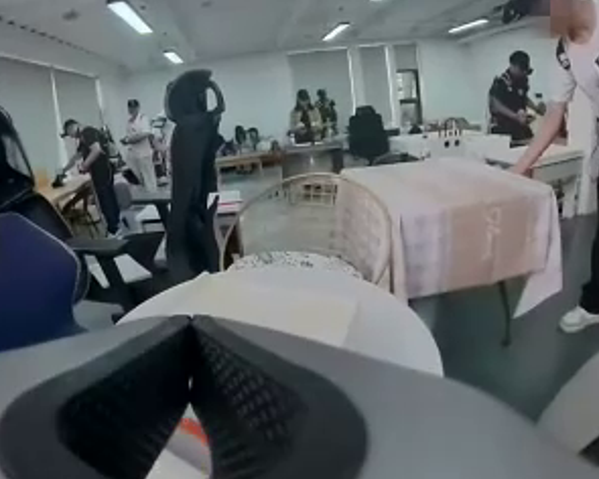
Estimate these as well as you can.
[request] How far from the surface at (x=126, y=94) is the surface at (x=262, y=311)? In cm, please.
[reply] 518.3 cm.
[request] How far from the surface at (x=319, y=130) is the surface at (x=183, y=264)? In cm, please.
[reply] 367.2 cm.
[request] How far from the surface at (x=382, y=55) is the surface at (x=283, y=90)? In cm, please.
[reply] 195.0 cm.
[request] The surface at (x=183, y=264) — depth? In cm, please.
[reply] 95.6 cm.
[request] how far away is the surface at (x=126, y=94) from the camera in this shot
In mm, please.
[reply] 4076 mm.
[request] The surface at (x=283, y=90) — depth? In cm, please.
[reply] 485.5 cm.
